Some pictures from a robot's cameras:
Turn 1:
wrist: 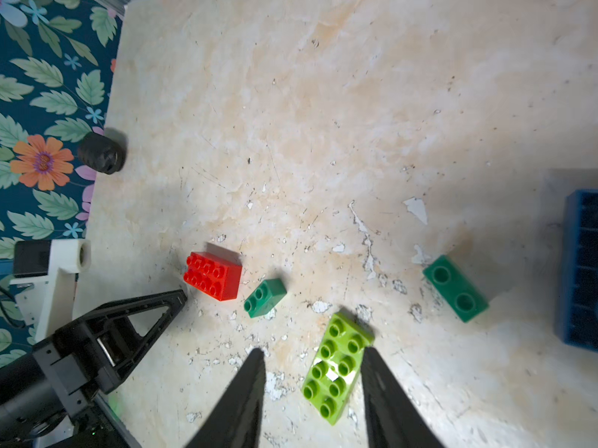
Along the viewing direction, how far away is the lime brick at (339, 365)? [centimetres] 17.3 cm
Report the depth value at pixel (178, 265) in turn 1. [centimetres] 32.7 cm
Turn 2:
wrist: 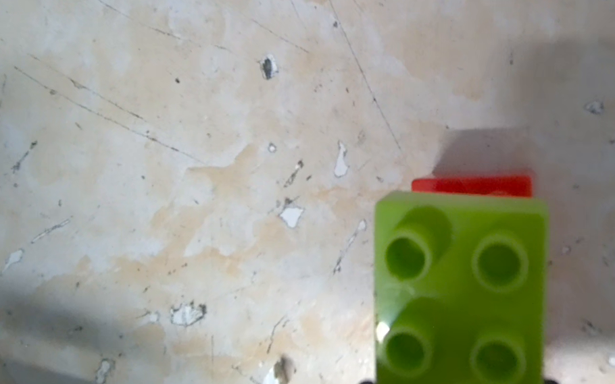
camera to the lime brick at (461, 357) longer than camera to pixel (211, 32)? no
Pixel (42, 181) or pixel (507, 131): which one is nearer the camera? pixel (507, 131)
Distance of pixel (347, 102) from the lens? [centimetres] 13.8 cm
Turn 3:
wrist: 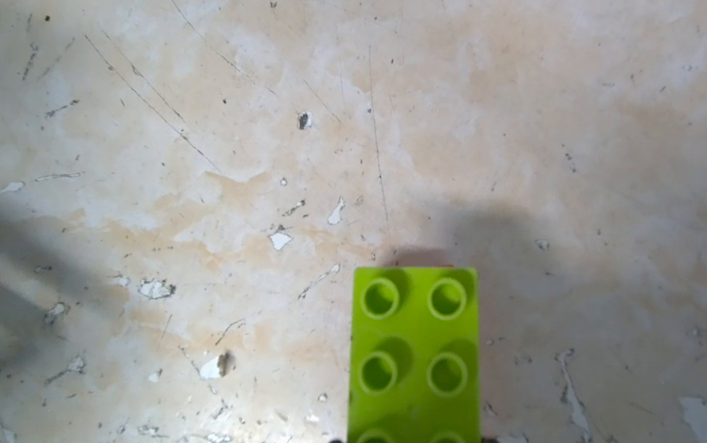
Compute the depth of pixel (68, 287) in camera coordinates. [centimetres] 17.1 cm
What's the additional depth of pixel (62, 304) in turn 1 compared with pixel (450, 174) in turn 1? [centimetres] 8.6 cm
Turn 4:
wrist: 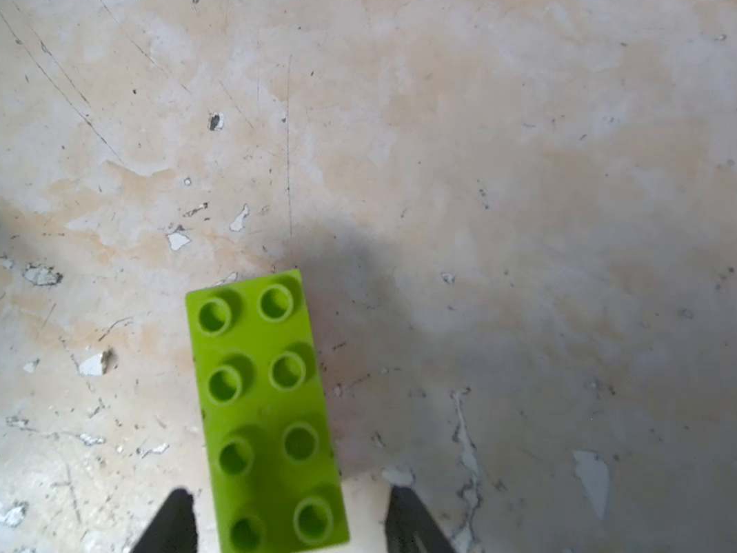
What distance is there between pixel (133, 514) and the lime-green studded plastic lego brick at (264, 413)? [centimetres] 8.1 cm
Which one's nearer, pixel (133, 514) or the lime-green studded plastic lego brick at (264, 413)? the lime-green studded plastic lego brick at (264, 413)
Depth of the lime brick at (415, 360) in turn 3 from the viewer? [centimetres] 8.4 cm
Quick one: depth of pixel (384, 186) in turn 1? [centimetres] 17.9 cm
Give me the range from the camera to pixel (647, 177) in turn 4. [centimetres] 18.9 cm
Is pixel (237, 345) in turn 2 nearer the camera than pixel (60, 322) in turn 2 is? yes
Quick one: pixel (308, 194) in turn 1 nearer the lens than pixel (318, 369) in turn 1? no
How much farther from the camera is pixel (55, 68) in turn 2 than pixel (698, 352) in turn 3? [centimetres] 7.7 cm
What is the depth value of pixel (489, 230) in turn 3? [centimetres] 13.7 cm
